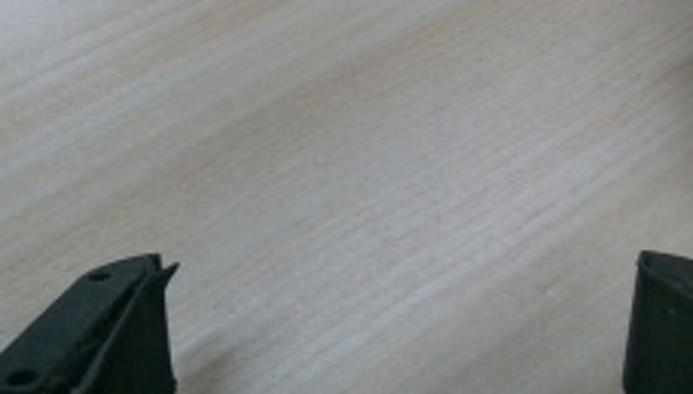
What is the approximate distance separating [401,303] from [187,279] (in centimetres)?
3.9

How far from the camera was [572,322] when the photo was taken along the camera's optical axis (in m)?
0.116

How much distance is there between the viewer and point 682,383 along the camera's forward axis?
0.258ft

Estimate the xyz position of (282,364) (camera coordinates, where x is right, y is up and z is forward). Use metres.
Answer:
(-0.011, -0.029, 0.113)

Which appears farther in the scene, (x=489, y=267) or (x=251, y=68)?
(x=251, y=68)

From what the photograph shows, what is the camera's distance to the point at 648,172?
13.1 cm

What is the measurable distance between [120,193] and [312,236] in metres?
0.038

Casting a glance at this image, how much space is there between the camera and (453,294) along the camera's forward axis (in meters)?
0.119

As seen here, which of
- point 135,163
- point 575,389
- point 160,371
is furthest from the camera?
point 135,163

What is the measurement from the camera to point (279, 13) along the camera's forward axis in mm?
150

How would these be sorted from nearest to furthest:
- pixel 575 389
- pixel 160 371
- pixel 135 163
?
pixel 160 371 < pixel 575 389 < pixel 135 163

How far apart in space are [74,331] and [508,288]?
0.252 feet

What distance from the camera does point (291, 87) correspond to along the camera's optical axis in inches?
5.52

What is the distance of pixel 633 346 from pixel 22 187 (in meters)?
0.112

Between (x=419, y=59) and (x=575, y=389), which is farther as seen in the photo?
(x=419, y=59)

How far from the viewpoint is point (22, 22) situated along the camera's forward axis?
148 mm

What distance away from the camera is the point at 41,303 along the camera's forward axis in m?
0.118

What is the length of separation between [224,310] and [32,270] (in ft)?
0.120

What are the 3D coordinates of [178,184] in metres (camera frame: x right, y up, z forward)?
(-0.033, 0.002, 0.129)

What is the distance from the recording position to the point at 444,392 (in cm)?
11.1

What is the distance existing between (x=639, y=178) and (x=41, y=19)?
0.430 feet

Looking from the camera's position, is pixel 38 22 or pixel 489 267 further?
pixel 38 22

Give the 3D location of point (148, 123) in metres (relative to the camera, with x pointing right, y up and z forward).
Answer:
(-0.040, 0.015, 0.136)
